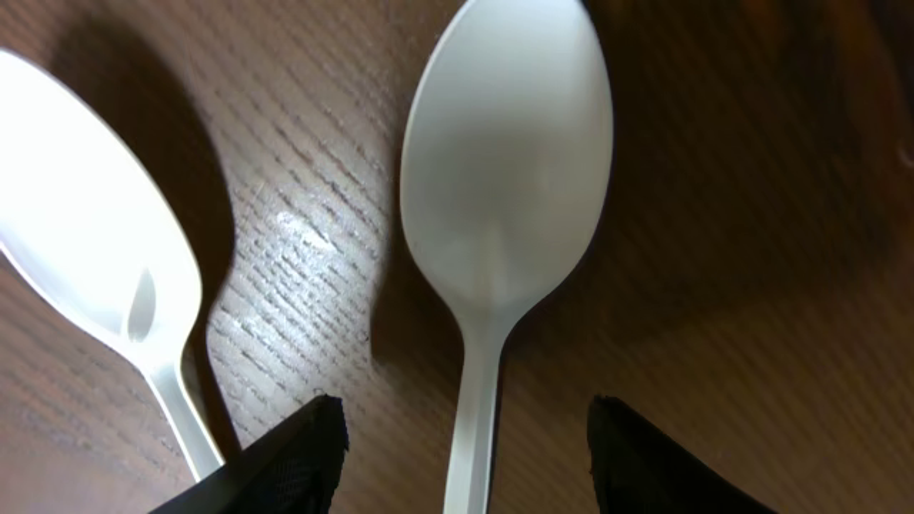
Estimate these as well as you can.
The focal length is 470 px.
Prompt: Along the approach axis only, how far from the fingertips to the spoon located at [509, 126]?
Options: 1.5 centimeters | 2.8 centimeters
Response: 1.5 centimeters

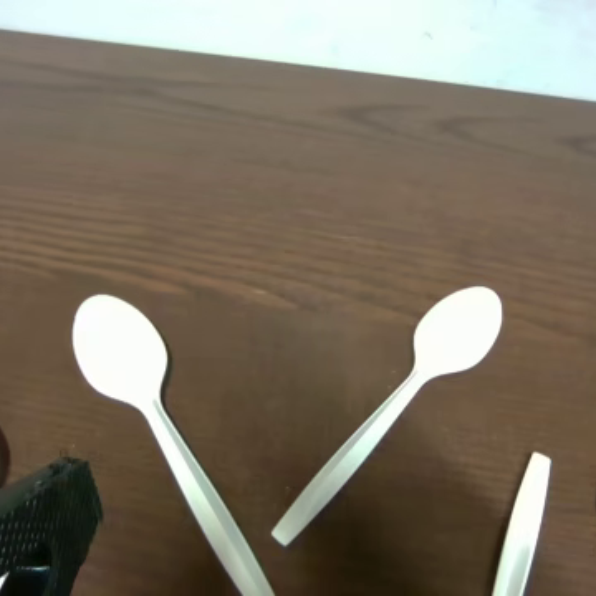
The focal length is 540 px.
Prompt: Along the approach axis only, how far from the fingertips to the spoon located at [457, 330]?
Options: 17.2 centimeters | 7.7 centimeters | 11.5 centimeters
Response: 17.2 centimeters

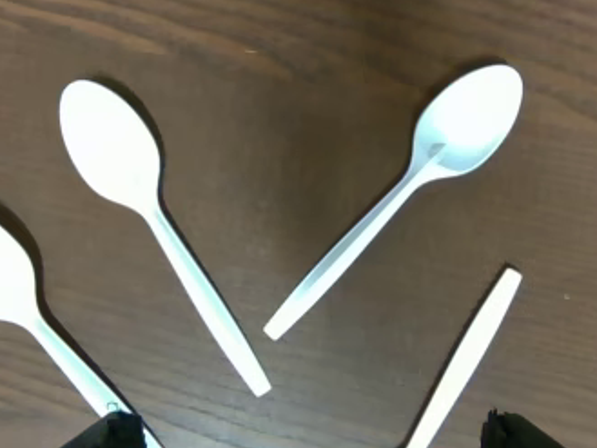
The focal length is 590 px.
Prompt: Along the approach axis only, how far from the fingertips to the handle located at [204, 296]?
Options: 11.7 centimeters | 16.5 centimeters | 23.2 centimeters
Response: 16.5 centimeters

